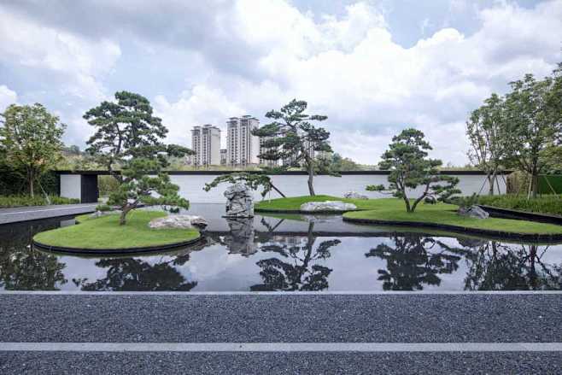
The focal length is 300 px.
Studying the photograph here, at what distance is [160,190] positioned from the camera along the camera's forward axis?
8500 mm

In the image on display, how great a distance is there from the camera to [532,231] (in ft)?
26.8

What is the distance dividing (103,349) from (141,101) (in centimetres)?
1341

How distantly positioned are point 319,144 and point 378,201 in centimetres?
491

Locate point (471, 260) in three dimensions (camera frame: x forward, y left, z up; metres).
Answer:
(5.96, -3.78, -1.46)

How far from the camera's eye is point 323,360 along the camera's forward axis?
2.43m

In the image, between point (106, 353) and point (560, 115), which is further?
point (560, 115)

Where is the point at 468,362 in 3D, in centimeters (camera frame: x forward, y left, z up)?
(242, -151, -141)

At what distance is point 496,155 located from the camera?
16.4m

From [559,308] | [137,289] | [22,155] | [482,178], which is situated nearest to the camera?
[559,308]

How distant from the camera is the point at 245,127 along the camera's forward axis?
3319 cm

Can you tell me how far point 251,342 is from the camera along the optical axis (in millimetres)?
2709

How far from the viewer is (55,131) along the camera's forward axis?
17.1m

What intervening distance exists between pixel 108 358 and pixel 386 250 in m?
5.82

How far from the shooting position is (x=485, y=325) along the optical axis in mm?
3000

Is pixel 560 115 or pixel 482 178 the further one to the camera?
pixel 482 178

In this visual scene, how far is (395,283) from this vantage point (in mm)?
4586

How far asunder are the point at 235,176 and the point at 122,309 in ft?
43.1

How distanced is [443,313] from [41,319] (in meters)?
4.26

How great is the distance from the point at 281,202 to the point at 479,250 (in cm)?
1146

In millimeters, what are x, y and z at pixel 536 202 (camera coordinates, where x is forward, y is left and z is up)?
(12844, -10926, -657)

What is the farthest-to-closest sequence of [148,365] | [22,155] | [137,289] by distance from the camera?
[22,155] > [137,289] > [148,365]

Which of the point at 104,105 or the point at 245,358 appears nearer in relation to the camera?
the point at 245,358
